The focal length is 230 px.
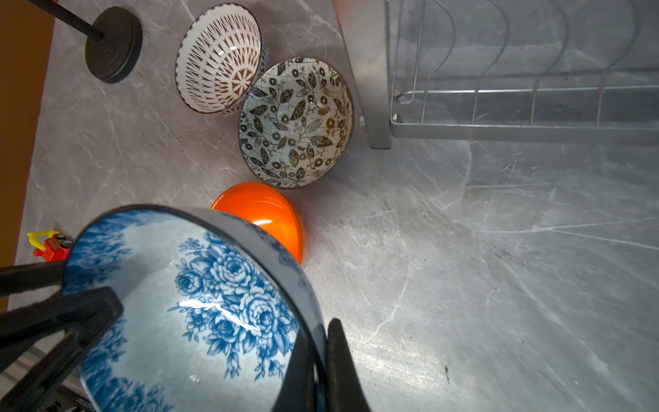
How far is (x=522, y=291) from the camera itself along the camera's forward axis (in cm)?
20.0

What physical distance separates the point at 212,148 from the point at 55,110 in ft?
1.24

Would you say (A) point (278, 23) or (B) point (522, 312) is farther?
(A) point (278, 23)

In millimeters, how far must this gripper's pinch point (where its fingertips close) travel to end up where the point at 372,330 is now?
164

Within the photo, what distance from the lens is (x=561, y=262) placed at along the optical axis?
0.19 metres

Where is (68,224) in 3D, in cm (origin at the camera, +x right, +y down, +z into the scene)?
(-43.2, 3.7, 39.2)

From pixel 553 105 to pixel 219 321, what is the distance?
30.9cm

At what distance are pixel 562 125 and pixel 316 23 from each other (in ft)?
0.87

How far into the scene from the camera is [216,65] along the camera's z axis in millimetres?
289

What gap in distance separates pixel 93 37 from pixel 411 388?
611mm

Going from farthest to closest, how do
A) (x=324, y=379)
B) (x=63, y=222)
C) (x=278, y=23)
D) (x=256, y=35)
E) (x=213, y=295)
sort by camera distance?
(x=63, y=222)
(x=278, y=23)
(x=256, y=35)
(x=213, y=295)
(x=324, y=379)

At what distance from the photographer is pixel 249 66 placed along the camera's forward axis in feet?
0.93

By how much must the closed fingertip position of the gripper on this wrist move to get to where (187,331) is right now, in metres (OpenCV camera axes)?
(-0.079, 0.020, 0.039)

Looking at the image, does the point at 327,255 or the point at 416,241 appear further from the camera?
the point at 327,255

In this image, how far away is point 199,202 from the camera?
0.31m

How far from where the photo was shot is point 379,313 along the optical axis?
0.23 meters

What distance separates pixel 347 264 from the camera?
0.25m

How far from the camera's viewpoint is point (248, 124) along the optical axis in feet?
0.78

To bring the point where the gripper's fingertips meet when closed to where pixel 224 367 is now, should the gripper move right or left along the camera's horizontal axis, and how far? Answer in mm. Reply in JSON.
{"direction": "left", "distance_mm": 56}

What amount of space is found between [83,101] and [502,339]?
0.67m

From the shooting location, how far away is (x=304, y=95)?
25.0 centimetres

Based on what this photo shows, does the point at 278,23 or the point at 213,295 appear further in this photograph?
the point at 278,23

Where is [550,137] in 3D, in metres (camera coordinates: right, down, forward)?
(0.198, -0.052, 0.201)

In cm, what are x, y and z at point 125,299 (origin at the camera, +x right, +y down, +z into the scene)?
(-10.2, 4.7, 11.9)

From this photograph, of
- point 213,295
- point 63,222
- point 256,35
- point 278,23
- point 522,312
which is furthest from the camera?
point 63,222

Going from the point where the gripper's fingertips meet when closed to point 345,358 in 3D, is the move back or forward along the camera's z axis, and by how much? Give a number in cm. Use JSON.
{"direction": "back", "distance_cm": 2.3}

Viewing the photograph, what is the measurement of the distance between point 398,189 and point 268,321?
16.8 centimetres
